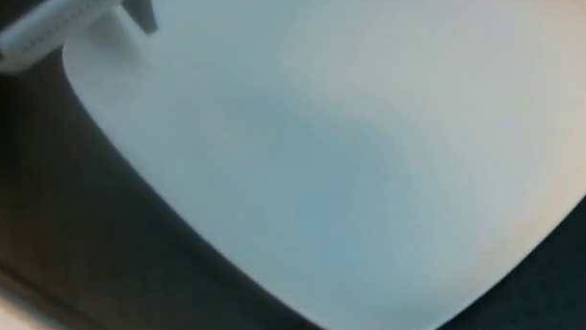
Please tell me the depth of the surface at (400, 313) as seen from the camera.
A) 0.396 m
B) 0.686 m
A)
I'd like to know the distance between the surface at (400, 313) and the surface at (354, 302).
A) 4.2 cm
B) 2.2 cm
B)
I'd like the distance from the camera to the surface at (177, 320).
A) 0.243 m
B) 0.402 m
B)
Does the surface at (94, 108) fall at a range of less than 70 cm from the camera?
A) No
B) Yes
B)
